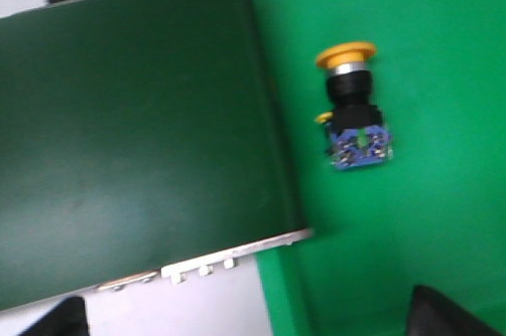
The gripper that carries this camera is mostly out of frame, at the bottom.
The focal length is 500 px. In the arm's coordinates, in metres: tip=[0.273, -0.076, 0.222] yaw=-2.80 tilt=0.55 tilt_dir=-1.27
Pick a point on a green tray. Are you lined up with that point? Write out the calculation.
Green tray: at (465, 216)
Spot straight below the gripper: (248, 304)
Offset right in the picture ≈ 0.146 m
Offset up in the picture ≈ 0.054 m
Picture right, in the arm's axes = (cos(yaw), sin(yaw)) = (cos(-2.80), sin(-2.80)) = (-0.942, -0.335)
Picture up, in the arm's axes = (-sin(yaw), cos(yaw)) = (0.335, -0.942)
Move = offset right · picture right + offset up · picture up = 0.146 · (-0.942, -0.335) + 0.054 · (0.335, -0.942) = (-0.119, -0.100) m
Target = tip + move = (0.273, -0.076) + (-0.119, -0.100) = (0.154, -0.176) m
Length of the move = √((-0.119)² + (-0.100)²) = 0.155 m
Lined up (within 0.02 m)? 0.155 ≥ 0.02, so no
